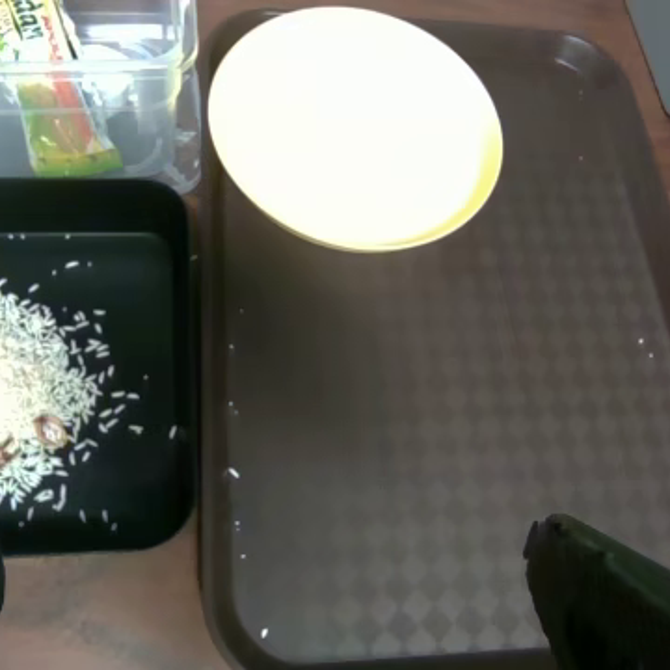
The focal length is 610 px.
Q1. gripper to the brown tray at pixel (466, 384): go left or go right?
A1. Right

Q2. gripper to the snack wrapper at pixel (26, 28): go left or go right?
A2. Left

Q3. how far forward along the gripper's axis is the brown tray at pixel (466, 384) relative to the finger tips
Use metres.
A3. 0.225m

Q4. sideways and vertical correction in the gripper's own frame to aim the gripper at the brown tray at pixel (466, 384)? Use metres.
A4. Right: 0.116m, then down: 0.103m

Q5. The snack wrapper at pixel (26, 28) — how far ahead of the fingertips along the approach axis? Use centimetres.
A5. 28.8cm

